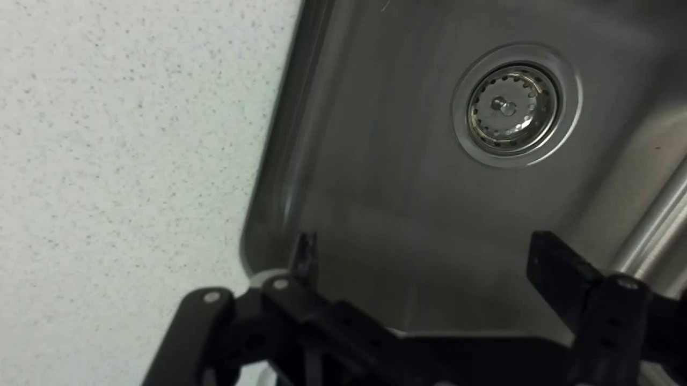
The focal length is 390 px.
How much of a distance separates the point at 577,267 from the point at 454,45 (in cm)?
27.6

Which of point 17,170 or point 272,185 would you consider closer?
point 17,170

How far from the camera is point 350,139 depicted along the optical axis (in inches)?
15.05

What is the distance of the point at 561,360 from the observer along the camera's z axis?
0.09 metres

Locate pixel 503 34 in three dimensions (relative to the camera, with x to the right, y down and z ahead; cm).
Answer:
(14.1, -14.2, 35.0)

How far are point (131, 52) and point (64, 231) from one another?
0.431 feet

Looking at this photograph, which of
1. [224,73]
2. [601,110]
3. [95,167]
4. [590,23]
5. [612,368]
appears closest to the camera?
[612,368]

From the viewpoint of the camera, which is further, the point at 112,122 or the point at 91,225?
the point at 91,225

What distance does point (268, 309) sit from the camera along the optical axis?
11.1 cm

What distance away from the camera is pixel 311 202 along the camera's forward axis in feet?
1.30

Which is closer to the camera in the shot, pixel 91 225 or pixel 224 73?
pixel 224 73

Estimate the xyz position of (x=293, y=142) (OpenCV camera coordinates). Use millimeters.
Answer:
(-47, -47, 360)

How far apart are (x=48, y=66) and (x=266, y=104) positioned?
0.400ft

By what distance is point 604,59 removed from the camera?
1.164 ft

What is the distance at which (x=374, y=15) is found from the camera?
13.11 inches

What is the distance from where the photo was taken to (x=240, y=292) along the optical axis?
27.1cm

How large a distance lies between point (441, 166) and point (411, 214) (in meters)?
0.06

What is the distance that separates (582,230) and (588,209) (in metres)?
0.02

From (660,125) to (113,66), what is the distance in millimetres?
450

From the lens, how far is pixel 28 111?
0.23 m

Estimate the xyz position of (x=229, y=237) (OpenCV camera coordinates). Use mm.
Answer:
(-75, 28, 255)

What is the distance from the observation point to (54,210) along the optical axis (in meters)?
0.25

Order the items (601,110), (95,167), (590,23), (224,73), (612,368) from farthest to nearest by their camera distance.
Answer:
(601,110) > (590,23) > (95,167) > (224,73) > (612,368)
